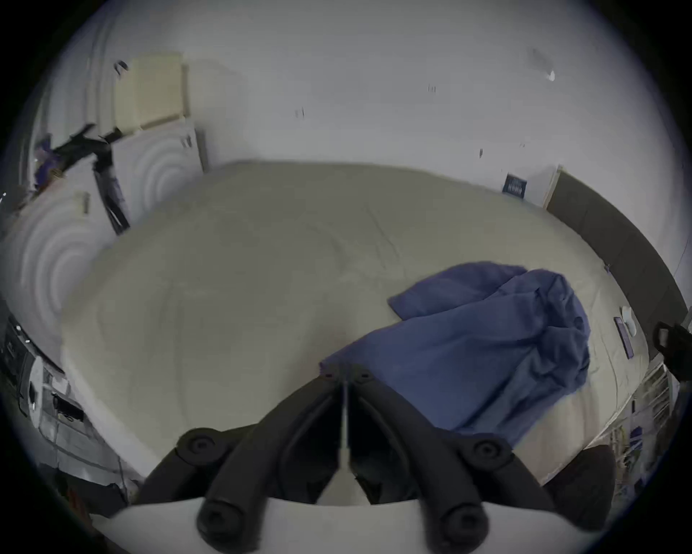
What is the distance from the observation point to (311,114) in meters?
0.795

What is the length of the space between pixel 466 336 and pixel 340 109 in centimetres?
106.5

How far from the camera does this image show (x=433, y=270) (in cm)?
32.4

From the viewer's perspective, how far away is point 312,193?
0.534 meters

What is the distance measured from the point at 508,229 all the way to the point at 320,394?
69.1 centimetres

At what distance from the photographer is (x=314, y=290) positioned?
0.280 meters

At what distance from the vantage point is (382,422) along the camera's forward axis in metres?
0.061

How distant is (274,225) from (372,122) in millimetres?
811

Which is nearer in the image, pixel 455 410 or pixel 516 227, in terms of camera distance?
pixel 455 410

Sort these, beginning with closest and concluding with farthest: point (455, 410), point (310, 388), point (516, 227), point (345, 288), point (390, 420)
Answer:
point (390, 420), point (310, 388), point (455, 410), point (345, 288), point (516, 227)

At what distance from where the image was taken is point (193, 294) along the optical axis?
261 mm

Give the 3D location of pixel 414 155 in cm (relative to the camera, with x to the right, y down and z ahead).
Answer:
(34.7, -62.8, 89.1)

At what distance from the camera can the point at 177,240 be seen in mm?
359

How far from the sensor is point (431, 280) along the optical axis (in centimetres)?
28.0

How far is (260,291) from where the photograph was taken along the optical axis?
27.4 centimetres

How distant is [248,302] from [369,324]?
6.47 inches

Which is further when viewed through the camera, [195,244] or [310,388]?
[195,244]

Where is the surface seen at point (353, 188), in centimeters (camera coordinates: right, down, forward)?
(2.1, -27.5, 58.8)

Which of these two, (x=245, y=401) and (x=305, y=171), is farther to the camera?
(x=305, y=171)

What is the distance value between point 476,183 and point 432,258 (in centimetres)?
94.9

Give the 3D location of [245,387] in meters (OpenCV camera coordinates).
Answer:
(-0.108, 0.117, 0.182)

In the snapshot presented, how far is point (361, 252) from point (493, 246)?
1.095 feet

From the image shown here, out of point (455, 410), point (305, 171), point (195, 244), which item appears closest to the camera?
point (455, 410)
